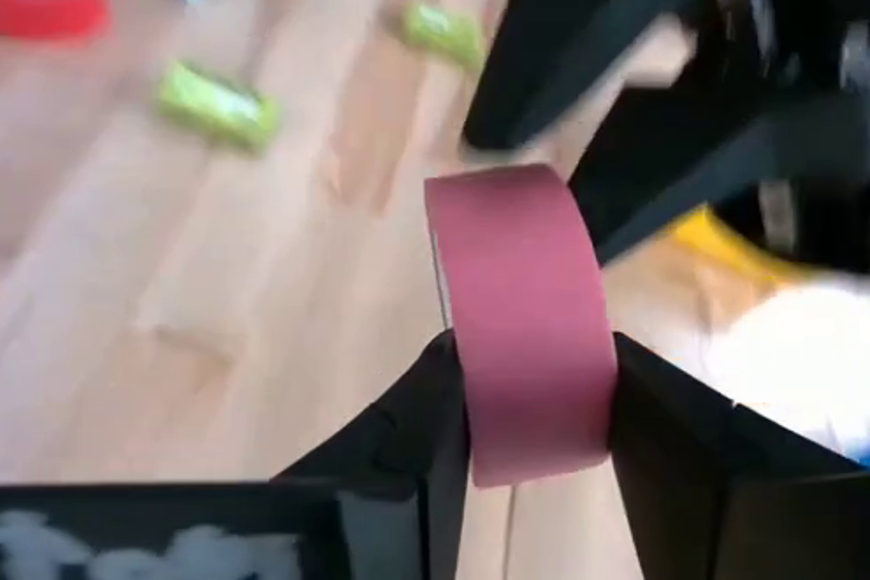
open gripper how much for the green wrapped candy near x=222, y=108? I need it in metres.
0.026 m
